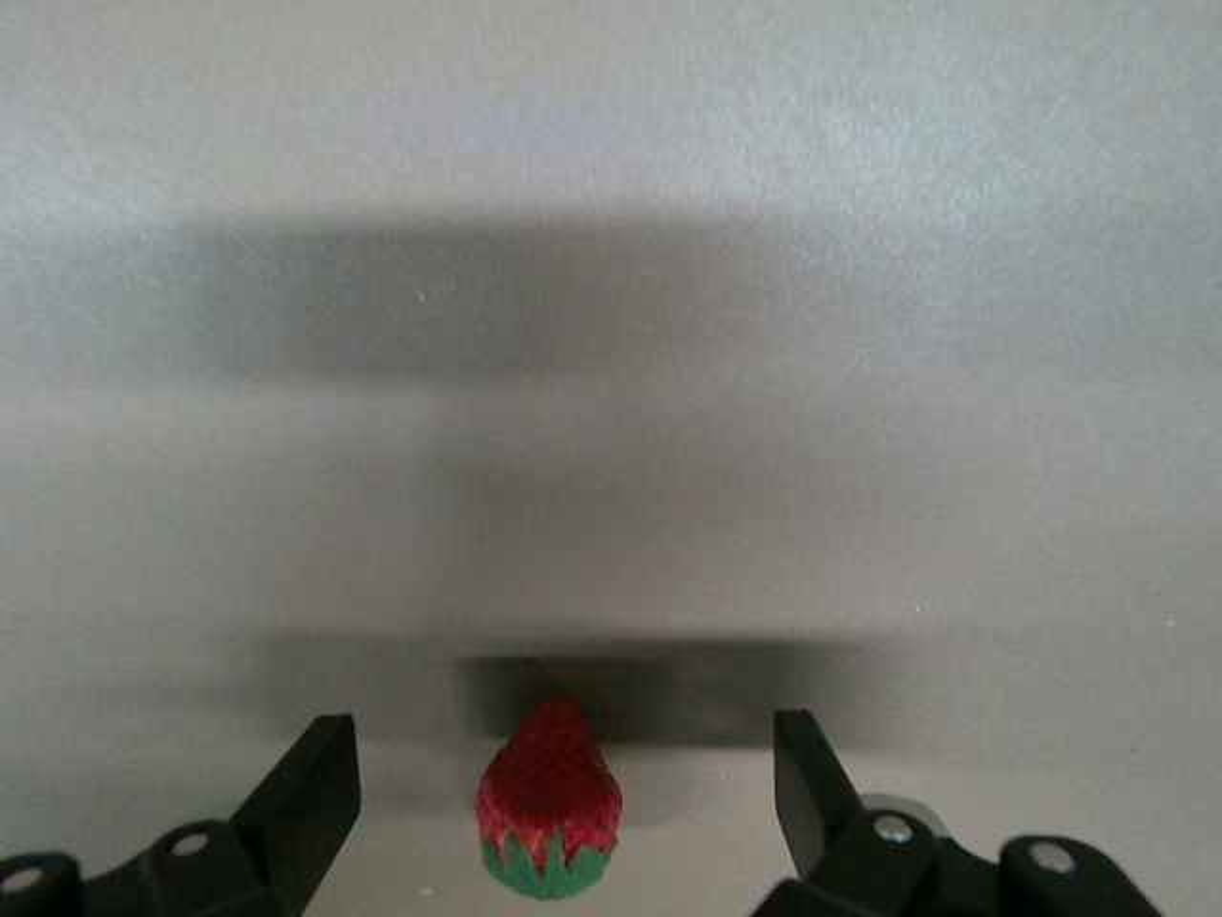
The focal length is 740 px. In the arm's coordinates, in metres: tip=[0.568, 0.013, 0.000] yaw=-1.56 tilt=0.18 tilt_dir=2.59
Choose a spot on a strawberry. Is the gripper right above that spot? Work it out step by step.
Strawberry: pixel (548, 803)
Going straight down, the gripper lands at: (567, 730)
Gap right in the image ≈ -0.001 m
Gap up in the image ≈ -0.005 m
Image right, in the arm's axes = (cos(yaw), sin(yaw)) = (cos(-1.56), sin(-1.56)) = (0.011, -1.000)
Image up, in the arm's axes = (-sin(yaw), cos(yaw)) = (1.000, 0.011)
Move = gap right * image right + gap up * image up = -0.001 * (0.011, -1.000) + (-0.005) * (1.000, 0.011) = (-0.005, 0.001) m
Goal = tip + move = (0.568, 0.013) + (-0.005, 0.001) = (0.563, 0.014) m
Length of the move = sqrt((-0.005)^2 + 0.001^2) = 0.005 m
Lined up (within 0.02 m)? 0.005 < 0.02, so yes
